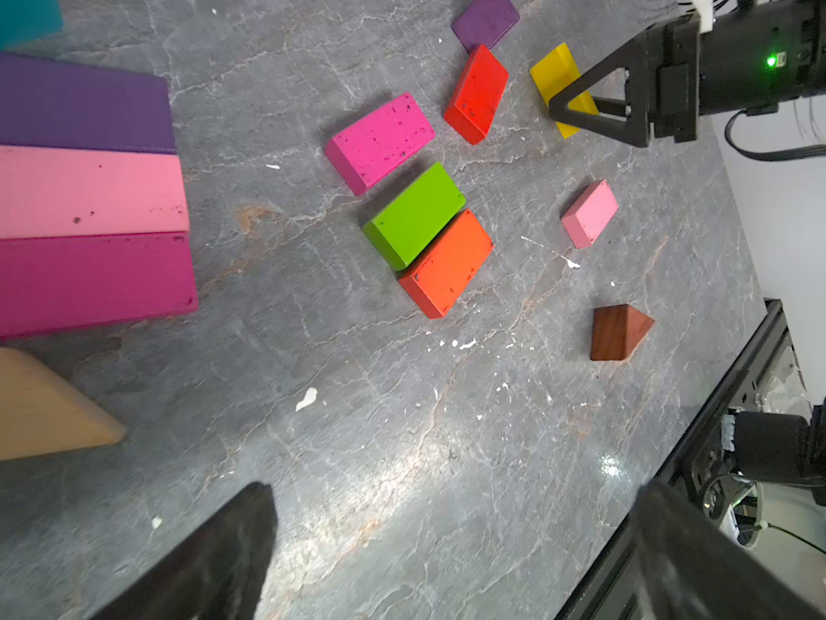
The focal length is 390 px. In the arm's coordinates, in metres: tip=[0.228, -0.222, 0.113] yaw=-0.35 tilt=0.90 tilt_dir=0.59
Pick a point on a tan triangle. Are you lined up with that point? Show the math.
Tan triangle: at (3, 408)
Where the gripper would land if lowered straight down: (316, 440)
Error right in the image ≈ -0.095 m
Error up in the image ≈ 0.020 m
Image right, in the arm's axes = (cos(yaw), sin(yaw)) = (cos(-0.35), sin(-0.35)) = (0.939, -0.343)
Image up, in the arm's axes = (-sin(yaw), cos(yaw)) = (0.343, 0.939)
Move = error right * image right + error up * image up = -0.095 * (0.939, -0.343) + 0.020 * (0.343, 0.939) = (-0.082, 0.051) m
Target = tip + move = (0.228, -0.222) + (-0.082, 0.051) = (0.146, -0.171) m
Length of the move = sqrt((-0.082)^2 + 0.051^2) = 0.097 m
Lined up (within 0.02 m)? 0.097 >= 0.02, so no
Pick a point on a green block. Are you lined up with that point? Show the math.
Green block: at (415, 217)
Where the gripper would land if lowered straight down: (316, 440)
Error right in the image ≈ 0.041 m
Error up in the image ≈ 0.106 m
Image right, in the arm's axes = (cos(yaw), sin(yaw)) = (cos(-0.35), sin(-0.35)) = (0.939, -0.343)
Image up, in the arm's axes = (-sin(yaw), cos(yaw)) = (0.343, 0.939)
Move = error right * image right + error up * image up = 0.041 * (0.939, -0.343) + 0.106 * (0.343, 0.939) = (0.075, 0.085) m
Target = tip + move = (0.228, -0.222) + (0.075, 0.085) = (0.303, -0.137) m
Length of the move = sqrt(0.075^2 + 0.085^2) = 0.113 m
Lined up (within 0.02 m)? 0.113 >= 0.02, so no
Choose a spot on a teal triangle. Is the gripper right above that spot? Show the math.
Teal triangle: at (10, 5)
Where the gripper would land if lowered straight down: (316, 440)
Error right in the image ≈ -0.115 m
Error up in the image ≈ 0.139 m
Image right, in the arm's axes = (cos(yaw), sin(yaw)) = (cos(-0.35), sin(-0.35)) = (0.939, -0.343)
Image up, in the arm's axes = (-sin(yaw), cos(yaw)) = (0.343, 0.939)
Move = error right * image right + error up * image up = -0.115 * (0.939, -0.343) + 0.139 * (0.343, 0.939) = (-0.060, 0.170) m
Target = tip + move = (0.228, -0.222) + (-0.060, 0.170) = (0.168, -0.052) m
Length of the move = sqrt((-0.060)^2 + 0.170^2) = 0.180 m
Lined up (within 0.02 m)? 0.180 >= 0.02, so no
